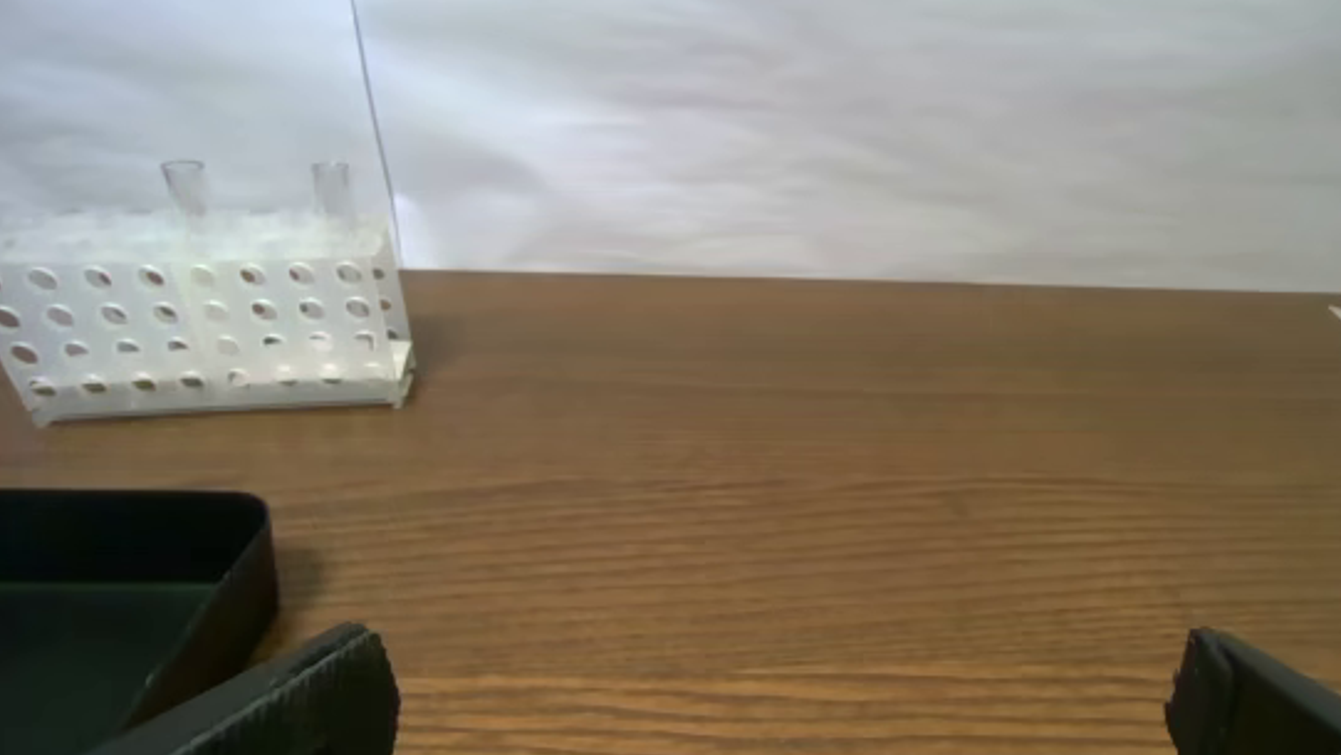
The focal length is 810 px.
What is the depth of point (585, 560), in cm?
35.8
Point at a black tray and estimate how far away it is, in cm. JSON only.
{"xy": [132, 570], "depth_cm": 32.0}
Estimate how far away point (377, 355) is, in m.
0.434
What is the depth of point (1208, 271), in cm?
66.2
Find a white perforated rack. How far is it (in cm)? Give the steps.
Location: (159, 320)
Edge pixels: (196, 228), (206, 409)
Size in the image = √((206 − 196)² + (409 − 228)²) = 181 px
True size ≈ 9.5 cm
Distance = focal length × true size ÷ size in the image = 810 × 9.5 ÷ 181 = 42.5 cm
